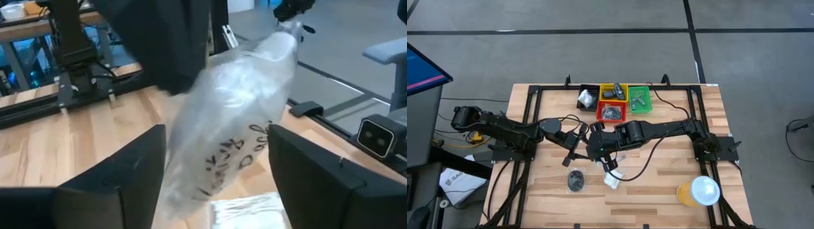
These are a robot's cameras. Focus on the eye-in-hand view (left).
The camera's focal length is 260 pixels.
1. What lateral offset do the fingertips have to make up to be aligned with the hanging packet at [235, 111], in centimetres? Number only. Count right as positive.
0.4
